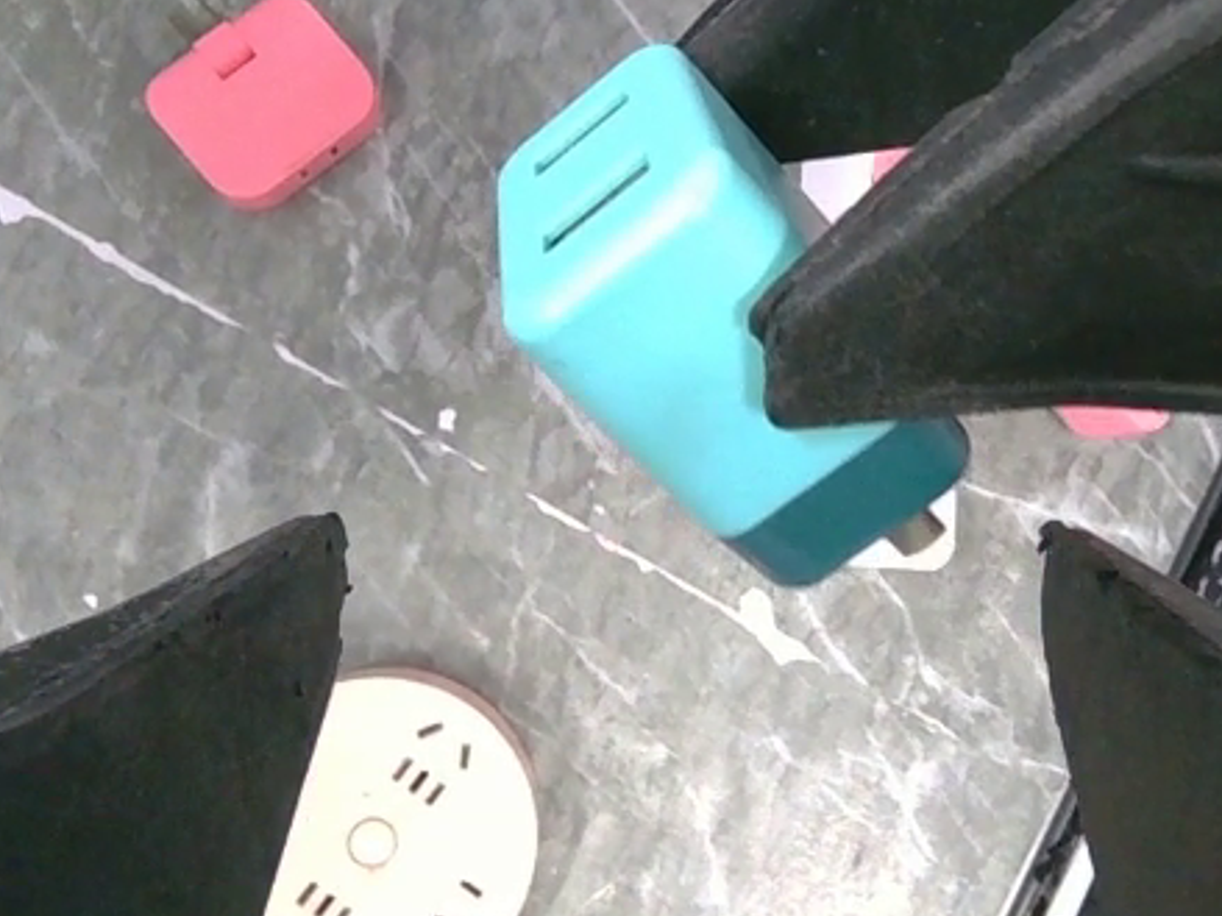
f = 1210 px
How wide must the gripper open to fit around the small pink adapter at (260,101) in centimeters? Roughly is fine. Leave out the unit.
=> 6
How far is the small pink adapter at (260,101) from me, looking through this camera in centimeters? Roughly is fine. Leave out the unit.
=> 40
